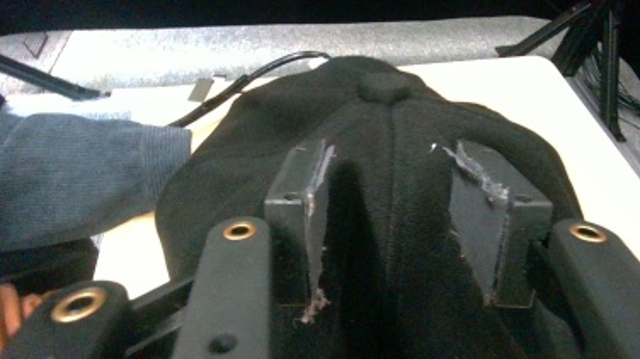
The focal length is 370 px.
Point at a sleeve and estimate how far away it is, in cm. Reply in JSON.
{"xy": [84, 169], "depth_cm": 33.8}
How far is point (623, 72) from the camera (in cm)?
139.9
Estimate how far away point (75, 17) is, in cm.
126.9
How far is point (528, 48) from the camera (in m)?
1.380
